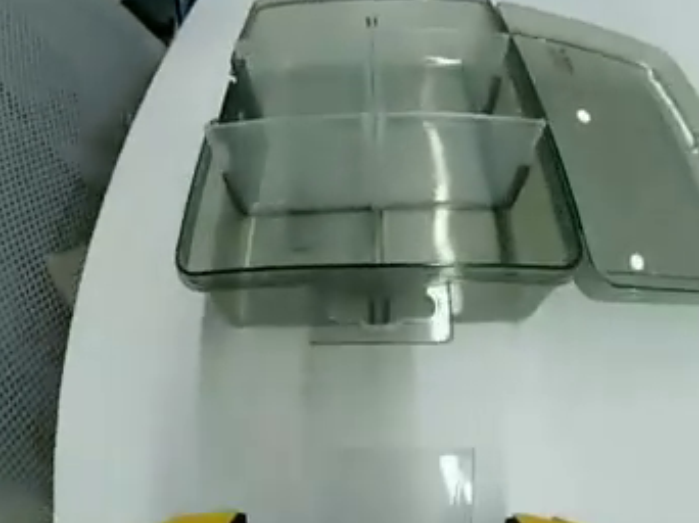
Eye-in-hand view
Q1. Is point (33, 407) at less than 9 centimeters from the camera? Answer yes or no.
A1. No.

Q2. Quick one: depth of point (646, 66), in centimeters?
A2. 18.6 centimeters.

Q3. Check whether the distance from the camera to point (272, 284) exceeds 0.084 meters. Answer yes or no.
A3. Yes.

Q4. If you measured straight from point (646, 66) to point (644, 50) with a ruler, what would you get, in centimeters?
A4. 1.3 centimeters.

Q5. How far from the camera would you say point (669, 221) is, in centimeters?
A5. 14.1 centimeters.

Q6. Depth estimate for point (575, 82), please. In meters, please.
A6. 0.175 meters.

